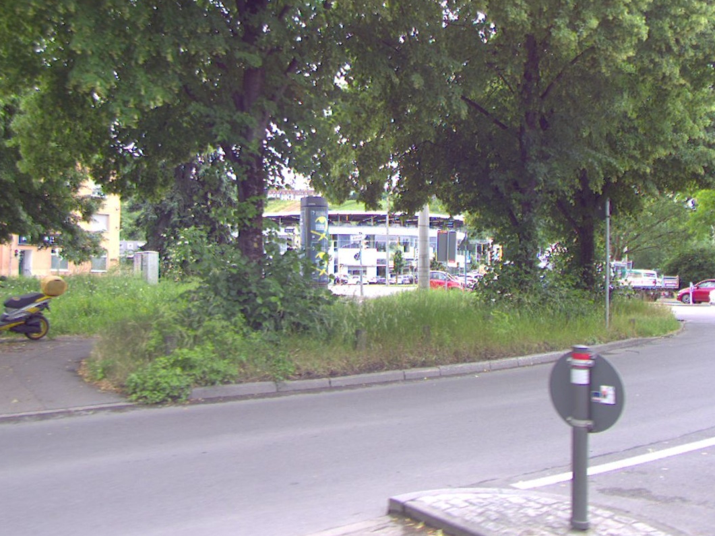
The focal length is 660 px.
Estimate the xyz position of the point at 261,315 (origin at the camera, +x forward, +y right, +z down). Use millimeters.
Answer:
(10264, -1518, 712)

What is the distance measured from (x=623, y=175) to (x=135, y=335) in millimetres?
16648

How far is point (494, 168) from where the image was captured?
15608 mm

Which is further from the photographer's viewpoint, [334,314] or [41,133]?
[41,133]

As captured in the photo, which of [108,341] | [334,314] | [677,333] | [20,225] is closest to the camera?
[108,341]

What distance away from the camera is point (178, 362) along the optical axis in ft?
26.9

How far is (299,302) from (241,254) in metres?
1.41

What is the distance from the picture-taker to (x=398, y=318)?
10.5 m

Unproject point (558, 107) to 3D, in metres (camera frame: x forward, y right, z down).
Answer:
(16.63, 4.80, -3.74)

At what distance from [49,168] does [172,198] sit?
14.0 meters

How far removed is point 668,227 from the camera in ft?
205

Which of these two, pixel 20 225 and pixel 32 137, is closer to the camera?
pixel 32 137

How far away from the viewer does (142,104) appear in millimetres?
8501

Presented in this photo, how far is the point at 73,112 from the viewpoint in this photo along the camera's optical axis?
38.1 feet

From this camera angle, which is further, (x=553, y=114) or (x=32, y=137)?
(x=553, y=114)

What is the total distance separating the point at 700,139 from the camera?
21.7m

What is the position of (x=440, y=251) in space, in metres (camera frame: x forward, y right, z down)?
(35.56, 4.25, -0.83)

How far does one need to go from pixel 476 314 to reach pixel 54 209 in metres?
14.3

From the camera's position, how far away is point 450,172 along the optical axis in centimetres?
1764

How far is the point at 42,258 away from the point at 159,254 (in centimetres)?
3372

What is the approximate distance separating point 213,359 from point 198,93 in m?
4.23

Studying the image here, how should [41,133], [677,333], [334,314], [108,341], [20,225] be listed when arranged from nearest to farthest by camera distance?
[108,341], [334,314], [41,133], [677,333], [20,225]

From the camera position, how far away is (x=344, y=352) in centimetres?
977
